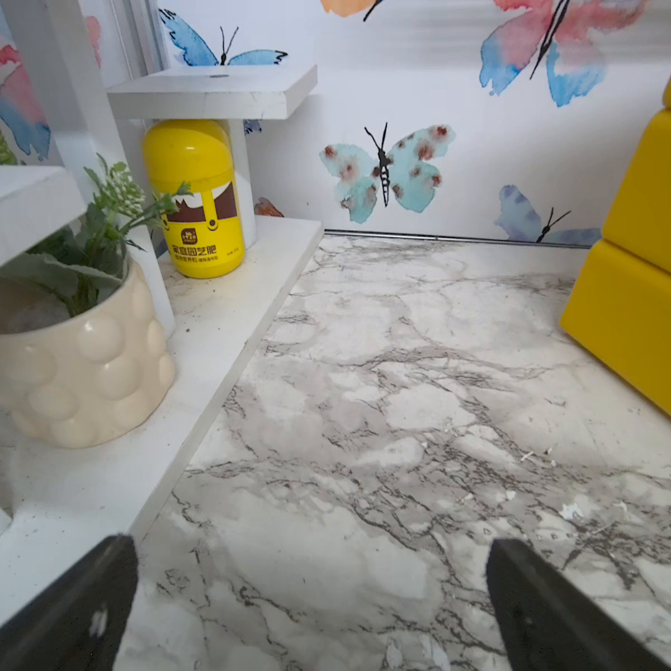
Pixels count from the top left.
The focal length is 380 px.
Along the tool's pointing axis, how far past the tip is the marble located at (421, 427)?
About 0.133m.
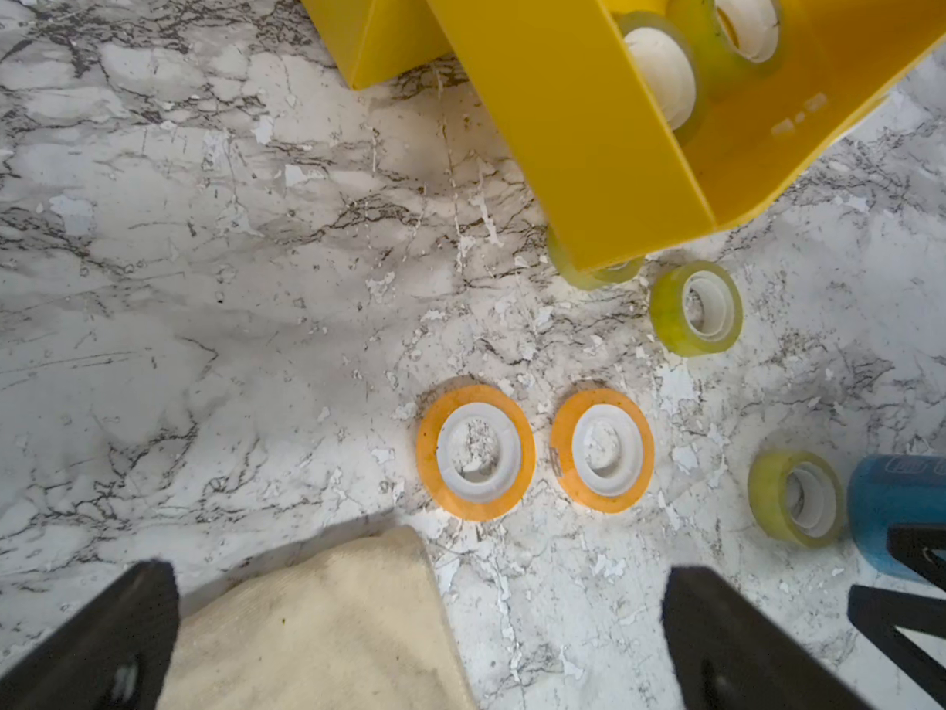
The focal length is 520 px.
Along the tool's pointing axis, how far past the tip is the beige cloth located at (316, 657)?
About 0.054m.
